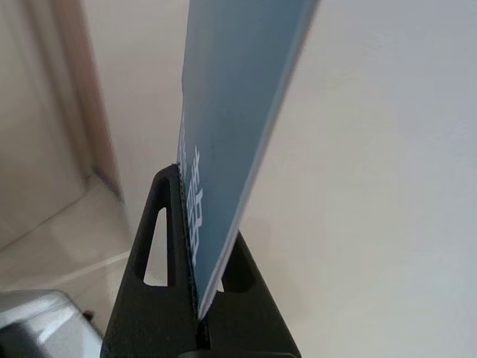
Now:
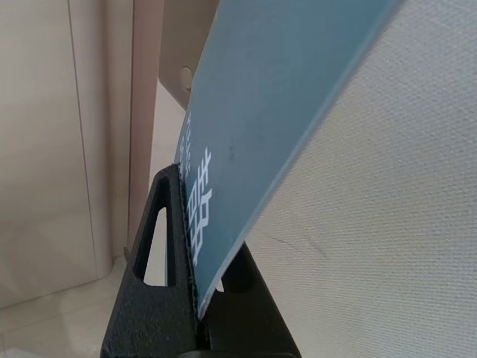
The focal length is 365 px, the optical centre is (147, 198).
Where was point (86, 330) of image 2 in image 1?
[82, 242]
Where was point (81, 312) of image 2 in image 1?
[72, 230]
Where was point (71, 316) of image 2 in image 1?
[65, 235]
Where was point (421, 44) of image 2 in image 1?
out of view
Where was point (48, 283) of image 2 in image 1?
[34, 214]
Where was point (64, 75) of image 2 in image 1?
out of view
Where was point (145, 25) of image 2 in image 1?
out of view
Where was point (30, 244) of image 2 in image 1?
[5, 174]
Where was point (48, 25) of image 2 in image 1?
out of view
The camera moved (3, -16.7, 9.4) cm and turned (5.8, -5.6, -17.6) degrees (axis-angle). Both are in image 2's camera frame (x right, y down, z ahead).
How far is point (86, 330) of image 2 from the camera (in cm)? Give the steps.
Same point in image 1: (82, 242)
Lens distortion: small
Without the rotation = (82, 242) rotated by (-5.8, 5.6, 17.6) degrees = (101, 262)
Parallax in y = 262 − 330 = -68 px
Pixels from centre = 262 − 198 = 64 px
Depth = (focal length × move down − pixels from centre × move ahead) ÷ parallax = (365 × (-16.7) − 64 × 9.4) ÷ (-68) = (-6095.5 − 601.6) ÷ (-68) = -6697.1 ÷ (-68) = 98.5 cm
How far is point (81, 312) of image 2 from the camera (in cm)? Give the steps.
Same point in image 1: (72, 230)
Lens distortion: small
Without the rotation = (72, 230) rotated by (-5.8, 5.6, 17.6) degrees = (96, 248)
Parallax in y = 248 − 312 = -64 px
Pixels from centre = 248 − 198 = 50 px
Depth = (focal length × move down − pixels from centre × move ahead) ÷ parallax = (365 × (-16.7) − 50 × 9.4) ÷ (-64) = (-6095.5 − 470) ÷ (-64) = -6565.5 ÷ (-64) = 102.6 cm
